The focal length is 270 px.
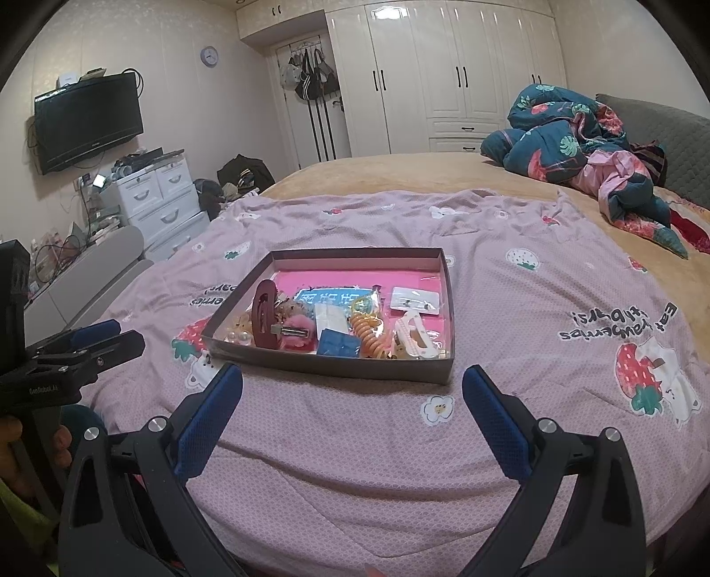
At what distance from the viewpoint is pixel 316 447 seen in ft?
0.70

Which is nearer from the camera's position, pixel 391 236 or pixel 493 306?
pixel 493 306

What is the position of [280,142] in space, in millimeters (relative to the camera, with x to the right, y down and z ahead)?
(-909, -1893, 2996)

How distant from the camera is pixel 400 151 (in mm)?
2431

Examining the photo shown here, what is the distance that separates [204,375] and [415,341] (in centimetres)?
25.9

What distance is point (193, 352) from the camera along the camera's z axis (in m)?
0.33

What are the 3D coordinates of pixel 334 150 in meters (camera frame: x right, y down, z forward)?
(-0.220, -1.764, 3.072)

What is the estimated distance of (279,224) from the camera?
2.216 ft

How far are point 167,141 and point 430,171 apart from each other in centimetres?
185.8

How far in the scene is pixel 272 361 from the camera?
0.950 ft

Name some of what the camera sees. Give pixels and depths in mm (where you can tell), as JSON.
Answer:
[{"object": "teal floral quilt", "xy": [568, 133]}, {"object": "orange spiral tie", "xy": [375, 340]}, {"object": "blue block", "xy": [337, 344], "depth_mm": 275}]

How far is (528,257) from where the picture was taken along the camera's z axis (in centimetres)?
39.1

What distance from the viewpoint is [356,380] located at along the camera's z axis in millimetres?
274

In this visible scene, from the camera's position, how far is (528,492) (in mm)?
42

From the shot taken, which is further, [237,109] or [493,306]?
[237,109]

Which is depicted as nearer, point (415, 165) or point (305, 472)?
point (305, 472)

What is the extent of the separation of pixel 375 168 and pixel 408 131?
1.49 meters

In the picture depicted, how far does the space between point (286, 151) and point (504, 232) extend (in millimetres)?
3394
